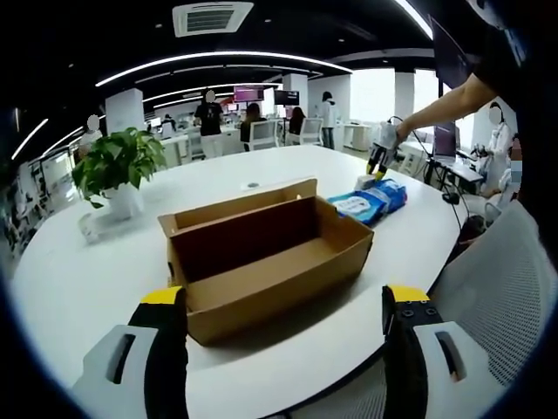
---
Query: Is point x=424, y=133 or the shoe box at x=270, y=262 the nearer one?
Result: The shoe box at x=270, y=262.
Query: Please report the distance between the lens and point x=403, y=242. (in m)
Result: ~0.359 metres.
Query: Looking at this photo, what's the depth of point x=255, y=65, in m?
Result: ~4.353 metres.
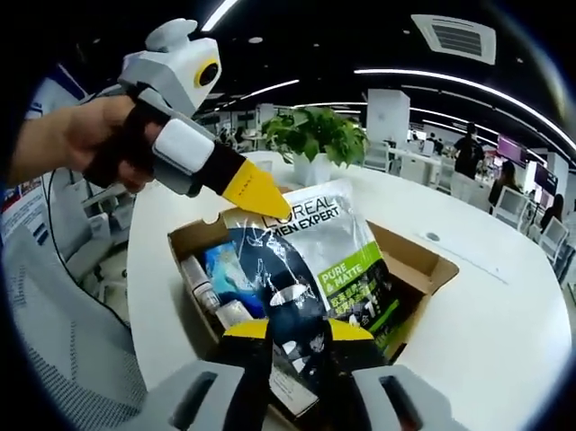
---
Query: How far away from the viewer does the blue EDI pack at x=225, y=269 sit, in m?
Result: ~0.266 metres.
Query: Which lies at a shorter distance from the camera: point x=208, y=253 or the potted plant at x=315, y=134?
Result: Point x=208, y=253.
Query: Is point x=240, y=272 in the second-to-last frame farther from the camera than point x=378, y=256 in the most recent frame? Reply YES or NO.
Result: YES.
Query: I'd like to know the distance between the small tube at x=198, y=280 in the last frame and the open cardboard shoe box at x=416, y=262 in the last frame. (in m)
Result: ~0.330 metres.
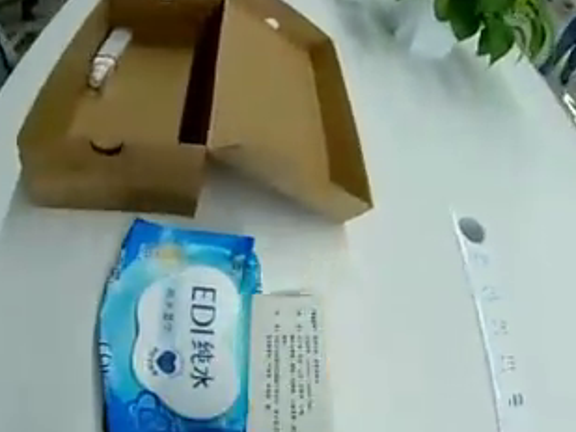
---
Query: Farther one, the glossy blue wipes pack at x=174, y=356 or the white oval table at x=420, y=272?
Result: The white oval table.
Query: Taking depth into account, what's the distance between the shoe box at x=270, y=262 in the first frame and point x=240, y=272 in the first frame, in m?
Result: ~0.060 metres.
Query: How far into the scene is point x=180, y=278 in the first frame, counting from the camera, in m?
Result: ~0.227 metres.
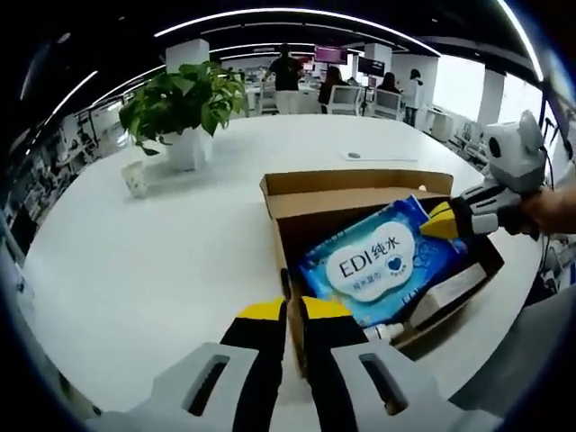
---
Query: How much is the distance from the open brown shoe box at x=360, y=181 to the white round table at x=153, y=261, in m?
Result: ~0.418 metres.
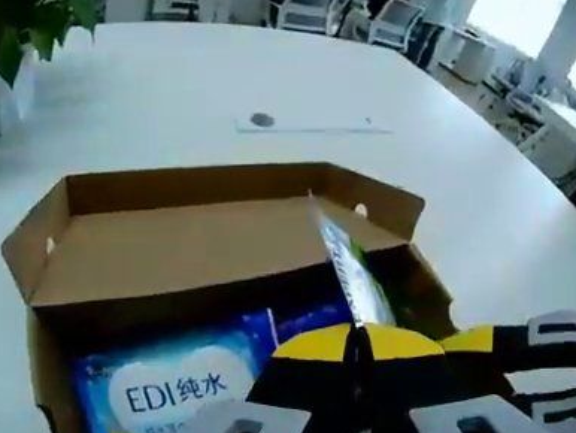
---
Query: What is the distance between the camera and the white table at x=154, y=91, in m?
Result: ~0.495 metres.
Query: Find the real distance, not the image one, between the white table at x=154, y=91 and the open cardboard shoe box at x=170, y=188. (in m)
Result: ~0.293 metres.
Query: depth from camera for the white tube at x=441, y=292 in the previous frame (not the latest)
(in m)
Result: ~0.148 metres.
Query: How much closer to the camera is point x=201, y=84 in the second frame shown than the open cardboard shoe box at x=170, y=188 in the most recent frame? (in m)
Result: 0.198 metres.
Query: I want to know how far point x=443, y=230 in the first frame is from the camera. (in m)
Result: ~0.377 metres.
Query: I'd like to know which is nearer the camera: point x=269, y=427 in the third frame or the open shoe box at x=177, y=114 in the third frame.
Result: Point x=269, y=427 in the third frame.
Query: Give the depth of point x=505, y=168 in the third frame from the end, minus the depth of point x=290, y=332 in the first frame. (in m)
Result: 0.358 metres.
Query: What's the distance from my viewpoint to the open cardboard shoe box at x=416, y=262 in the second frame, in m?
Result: ~0.270 metres.
